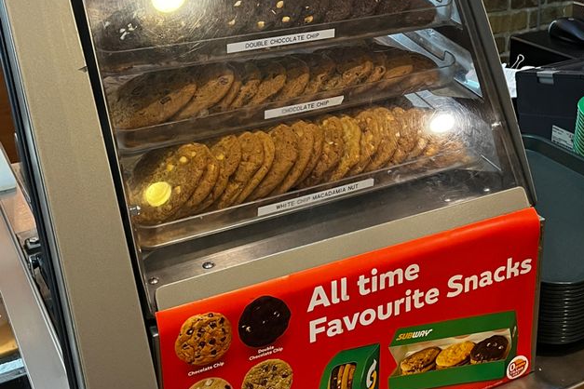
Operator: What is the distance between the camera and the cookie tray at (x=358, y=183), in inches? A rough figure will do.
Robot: 50 in
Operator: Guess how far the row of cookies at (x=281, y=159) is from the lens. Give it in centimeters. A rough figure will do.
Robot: 126 cm
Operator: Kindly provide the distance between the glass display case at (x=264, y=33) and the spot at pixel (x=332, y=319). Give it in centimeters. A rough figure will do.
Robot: 30 cm
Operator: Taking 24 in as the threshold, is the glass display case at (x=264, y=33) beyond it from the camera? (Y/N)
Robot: Y
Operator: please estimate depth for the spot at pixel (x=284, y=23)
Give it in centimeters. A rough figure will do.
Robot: 129 cm
